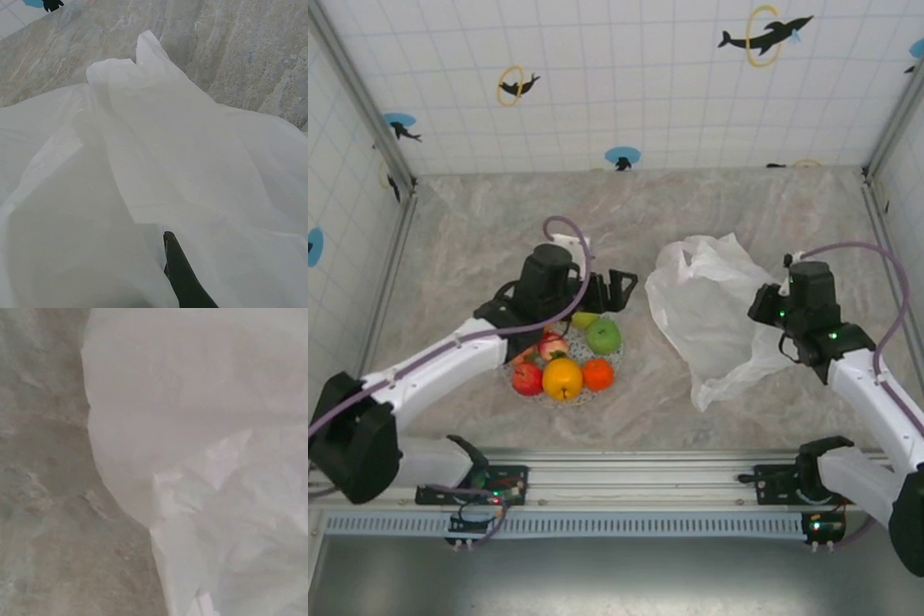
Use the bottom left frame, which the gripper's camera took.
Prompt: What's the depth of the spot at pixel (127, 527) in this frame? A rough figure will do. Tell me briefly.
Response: Relative to the camera, the spot at pixel (127, 527) sits at a depth of 32cm.

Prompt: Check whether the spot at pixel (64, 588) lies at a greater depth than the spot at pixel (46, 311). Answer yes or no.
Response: No.

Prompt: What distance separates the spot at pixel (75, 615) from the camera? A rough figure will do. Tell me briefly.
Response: Relative to the camera, the spot at pixel (75, 615) sits at a depth of 28cm.

